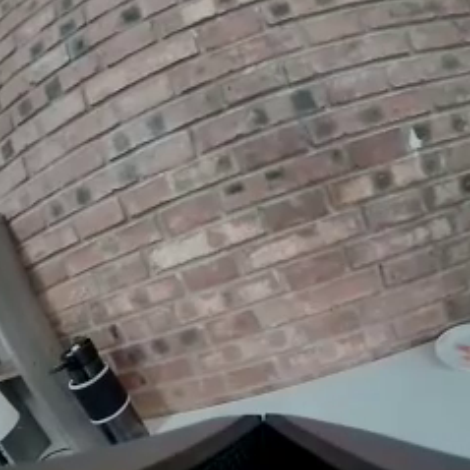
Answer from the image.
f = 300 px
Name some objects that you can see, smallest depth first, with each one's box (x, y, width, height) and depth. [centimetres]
1. black cap: [55, 336, 49, 47], 51.0 cm
2. black cylindrical bottle: [57, 338, 92, 104], 51.1 cm

